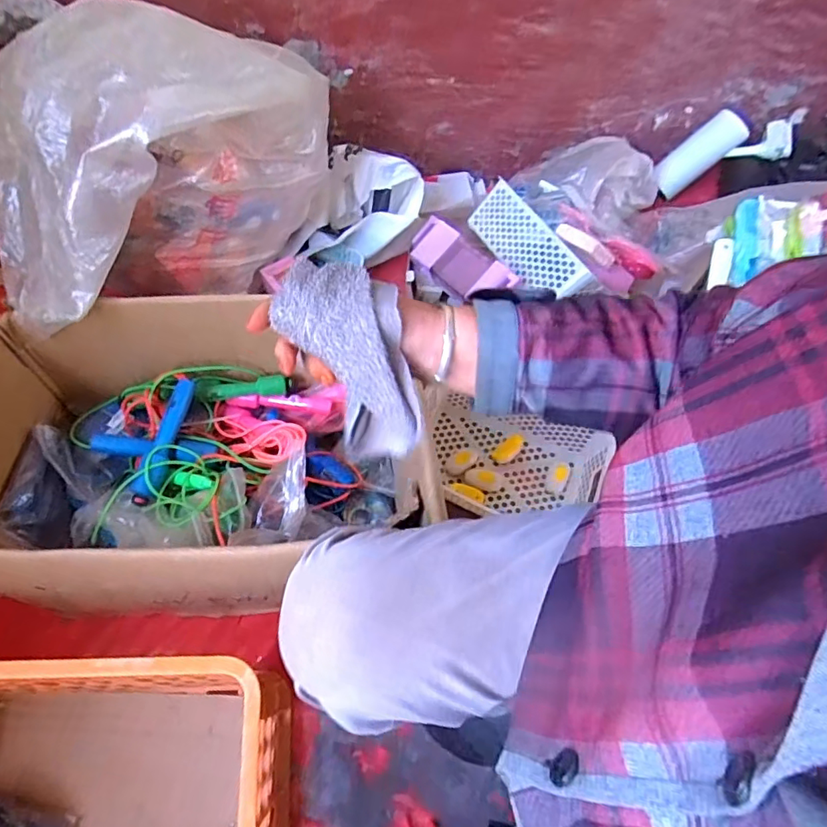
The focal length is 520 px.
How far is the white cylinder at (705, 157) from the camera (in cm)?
112.0
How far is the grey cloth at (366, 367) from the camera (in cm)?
41.3
